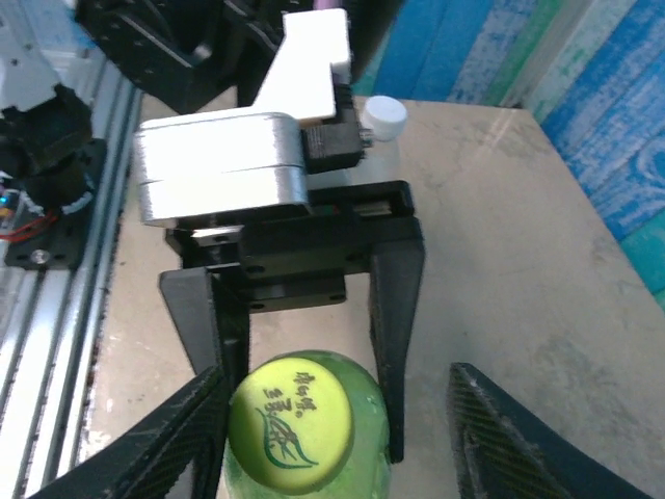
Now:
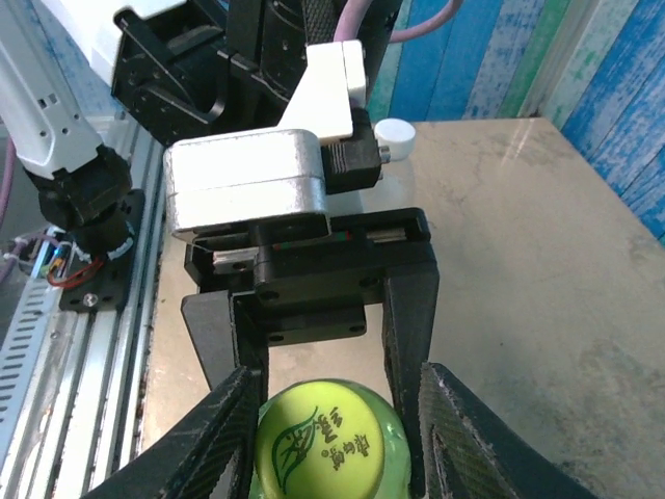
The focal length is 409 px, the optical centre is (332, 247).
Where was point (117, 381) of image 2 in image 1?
[67, 345]
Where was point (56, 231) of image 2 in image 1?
[3, 177]
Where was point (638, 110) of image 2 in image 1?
[617, 114]
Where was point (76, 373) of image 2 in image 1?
[20, 335]
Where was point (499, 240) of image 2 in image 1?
[471, 230]
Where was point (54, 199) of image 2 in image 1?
[3, 142]
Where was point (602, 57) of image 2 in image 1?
[590, 56]
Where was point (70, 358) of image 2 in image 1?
[14, 318]
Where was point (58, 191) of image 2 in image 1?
[8, 134]
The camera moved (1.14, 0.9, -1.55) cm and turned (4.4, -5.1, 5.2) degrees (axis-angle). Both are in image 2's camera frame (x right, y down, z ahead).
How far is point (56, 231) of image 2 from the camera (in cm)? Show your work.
In image 1: (3, 177)
Lens distortion: small
Corrected for the turn = (3, 177) rotated by (-4.4, 5.1, -5.2) degrees = (58, 239)
Shift in y = 239 - 231 = 8 px, too small to triangulate
Depth ≈ 53.4 cm
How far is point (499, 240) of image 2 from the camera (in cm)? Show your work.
In image 1: (471, 230)
Lens distortion: small
Corrected for the turn = (471, 230) rotated by (-4.4, 5.1, -5.2) degrees = (512, 247)
Shift in x = 512 - 499 = 13 px
Pixels from centre = 512 - 332 = 180 px
Depth = (focal length × move right - pixels from centre × move ahead) / shift = (409 × 1.14 - 180 × (-1.55)) / 13 = (466.26 - (-279)) / 13 = 745.26 / 13 = 57.3 cm
